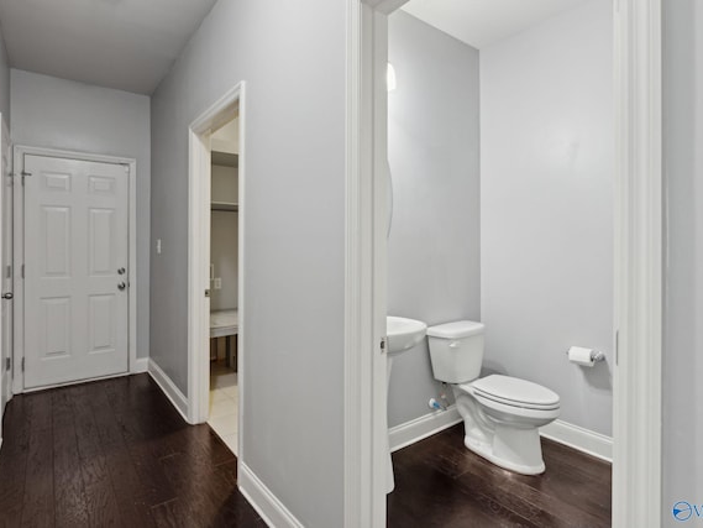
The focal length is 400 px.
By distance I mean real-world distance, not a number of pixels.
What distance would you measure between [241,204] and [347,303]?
3.41 ft

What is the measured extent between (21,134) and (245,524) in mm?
3657

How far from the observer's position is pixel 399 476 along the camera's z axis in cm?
214

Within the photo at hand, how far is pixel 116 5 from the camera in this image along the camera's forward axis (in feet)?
8.17

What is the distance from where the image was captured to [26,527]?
5.75 ft

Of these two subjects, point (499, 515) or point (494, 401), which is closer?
point (499, 515)

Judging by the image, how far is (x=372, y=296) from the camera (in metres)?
1.37

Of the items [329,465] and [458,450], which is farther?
[458,450]

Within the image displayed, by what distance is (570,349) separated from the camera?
243 cm

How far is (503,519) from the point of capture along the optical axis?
70.2 inches

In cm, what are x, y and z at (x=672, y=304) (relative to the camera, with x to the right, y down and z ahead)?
(56, 7, 69)

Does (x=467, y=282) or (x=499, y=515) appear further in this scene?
(x=467, y=282)

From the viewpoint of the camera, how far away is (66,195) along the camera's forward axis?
355 cm

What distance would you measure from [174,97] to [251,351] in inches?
94.2

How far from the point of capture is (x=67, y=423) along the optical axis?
2.79 metres

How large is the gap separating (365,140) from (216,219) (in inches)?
128

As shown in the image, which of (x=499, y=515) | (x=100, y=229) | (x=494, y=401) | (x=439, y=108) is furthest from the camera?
(x=100, y=229)

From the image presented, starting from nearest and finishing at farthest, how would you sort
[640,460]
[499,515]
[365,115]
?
[640,460] < [365,115] < [499,515]

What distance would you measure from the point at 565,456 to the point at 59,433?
127 inches

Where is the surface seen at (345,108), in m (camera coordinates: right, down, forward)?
(-0.02, -0.54, 1.38)

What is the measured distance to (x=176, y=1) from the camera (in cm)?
244

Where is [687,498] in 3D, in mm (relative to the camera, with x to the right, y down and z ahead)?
(574, 401, 675)

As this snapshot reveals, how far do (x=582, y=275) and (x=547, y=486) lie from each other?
4.00ft
